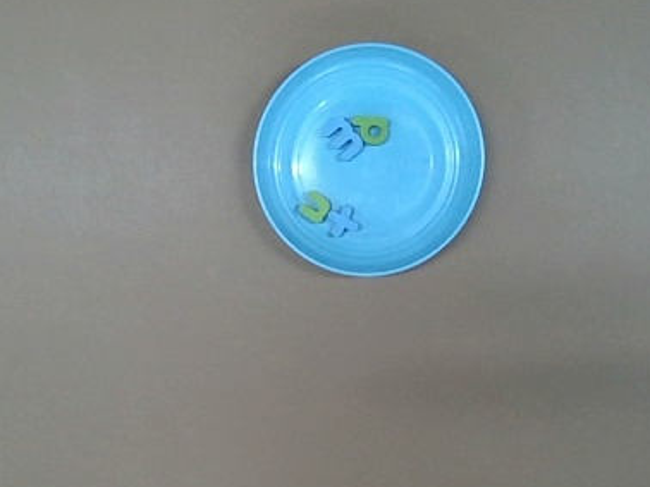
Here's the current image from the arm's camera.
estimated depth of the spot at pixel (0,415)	616 mm
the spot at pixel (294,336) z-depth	618 mm
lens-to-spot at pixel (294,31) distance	607 mm
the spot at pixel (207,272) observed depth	614 mm
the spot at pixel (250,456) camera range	622 mm
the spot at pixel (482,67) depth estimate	611 mm
